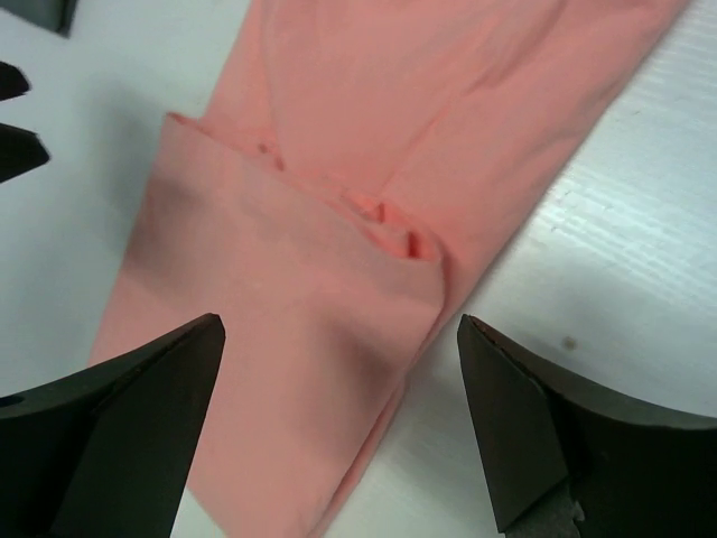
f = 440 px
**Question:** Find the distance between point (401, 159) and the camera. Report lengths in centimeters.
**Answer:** It's about 23.9 cm away.

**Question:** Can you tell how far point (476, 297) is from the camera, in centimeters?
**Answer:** 22.5 cm from the camera.

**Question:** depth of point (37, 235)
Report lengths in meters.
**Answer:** I'd estimate 0.402 m.

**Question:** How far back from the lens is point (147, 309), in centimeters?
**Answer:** 33.4 cm, roughly.

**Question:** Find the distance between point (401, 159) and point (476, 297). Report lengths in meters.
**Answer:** Roughly 0.084 m.

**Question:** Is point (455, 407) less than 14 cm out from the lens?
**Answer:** no

